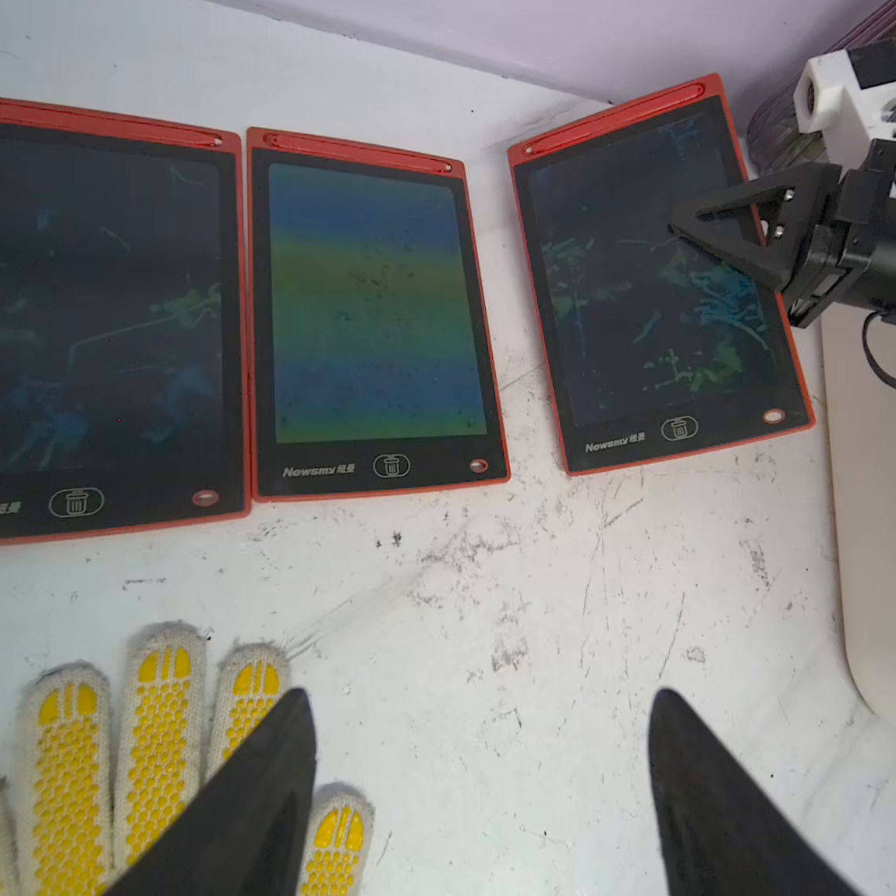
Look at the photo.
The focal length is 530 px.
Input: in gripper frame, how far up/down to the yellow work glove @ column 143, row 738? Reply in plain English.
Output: The up/down move of the end effector in its own frame that lines it up with the yellow work glove @ column 143, row 738 is 121 millimetres down.
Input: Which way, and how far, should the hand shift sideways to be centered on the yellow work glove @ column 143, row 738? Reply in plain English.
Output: Measured sideways from the fingers, the position of the yellow work glove @ column 143, row 738 is 146 millimetres to the left.
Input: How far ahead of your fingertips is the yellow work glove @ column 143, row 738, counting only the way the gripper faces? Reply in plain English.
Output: Along where the gripper points, the separation between its tips and the yellow work glove @ column 143, row 738 is 77 millimetres.
